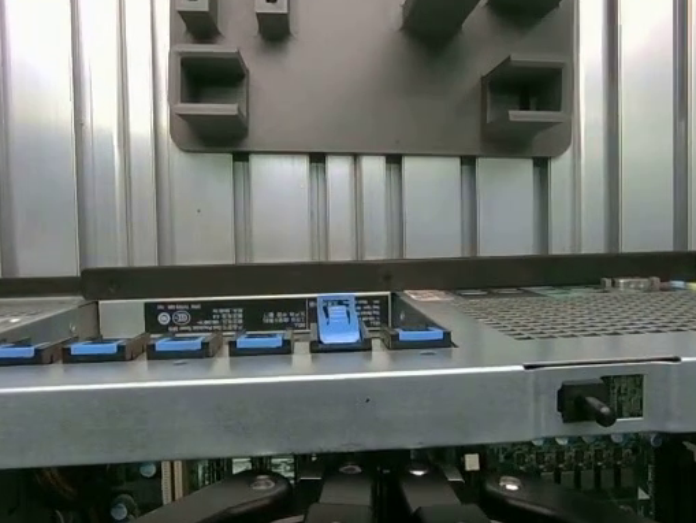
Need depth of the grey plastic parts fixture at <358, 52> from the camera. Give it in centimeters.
27.4
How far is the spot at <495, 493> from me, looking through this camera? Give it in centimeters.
9.7
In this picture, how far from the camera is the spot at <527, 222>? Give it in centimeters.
28.9
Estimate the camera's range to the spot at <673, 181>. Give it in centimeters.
29.3
